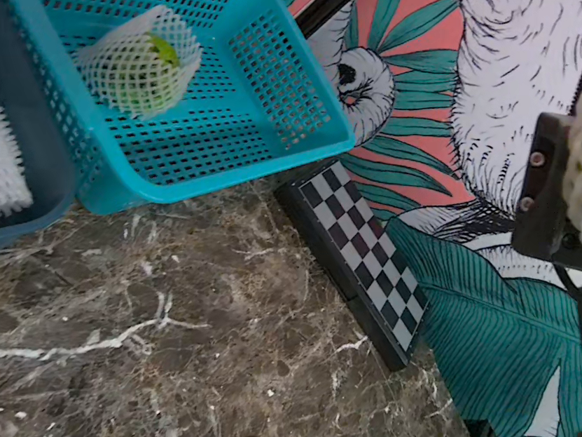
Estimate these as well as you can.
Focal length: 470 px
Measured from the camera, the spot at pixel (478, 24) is 0.686m away.
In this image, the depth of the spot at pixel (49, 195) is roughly 0.394m.
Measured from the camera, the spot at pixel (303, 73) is 0.657m away.
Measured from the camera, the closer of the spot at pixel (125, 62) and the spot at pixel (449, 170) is the spot at pixel (125, 62).
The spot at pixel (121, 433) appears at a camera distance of 0.412m.
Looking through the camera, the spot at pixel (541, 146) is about 0.206m away.
